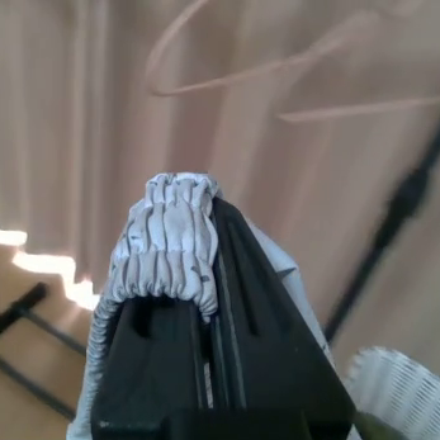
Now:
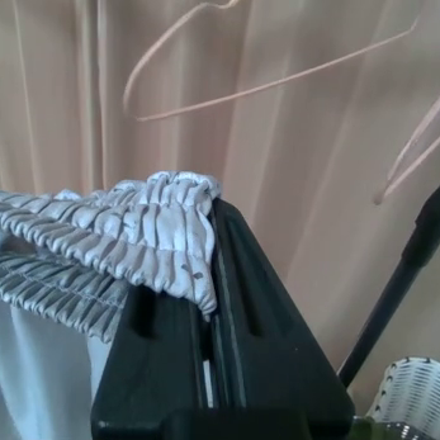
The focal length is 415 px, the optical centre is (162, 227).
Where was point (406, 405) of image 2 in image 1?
[370, 394]
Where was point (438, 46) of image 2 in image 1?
[415, 52]
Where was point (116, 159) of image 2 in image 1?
[105, 147]
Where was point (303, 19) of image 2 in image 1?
[293, 19]
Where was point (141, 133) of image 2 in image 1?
[131, 121]
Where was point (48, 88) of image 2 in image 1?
[42, 71]
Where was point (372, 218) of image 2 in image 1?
[347, 215]
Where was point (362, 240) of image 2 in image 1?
[337, 236]
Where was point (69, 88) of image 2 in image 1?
[63, 72]
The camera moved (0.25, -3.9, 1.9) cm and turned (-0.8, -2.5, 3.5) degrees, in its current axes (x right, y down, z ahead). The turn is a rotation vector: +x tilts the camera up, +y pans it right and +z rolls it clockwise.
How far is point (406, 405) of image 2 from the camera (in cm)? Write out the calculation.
In image 1: (370, 394)
Lens distortion: small
Corrected for the turn = (370, 394) rotated by (0.8, 2.5, -3.5) degrees = (402, 377)
Disparity in y = 377 − 405 = -28 px
Pixels from centre = 377 − 227 = 150 px
Depth = (focal length × move down − pixels from centre × move ahead) / disparity = (415 × (-3.9) − 150 × 1.9) / (-28) = (-1618.5 − 285) / (-28) = -1903.5 / (-28) = 68.0 cm
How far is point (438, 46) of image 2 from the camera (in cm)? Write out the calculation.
In image 1: (415, 52)
Lens distortion: too large to triangulate
Depth ≈ 56.2 cm
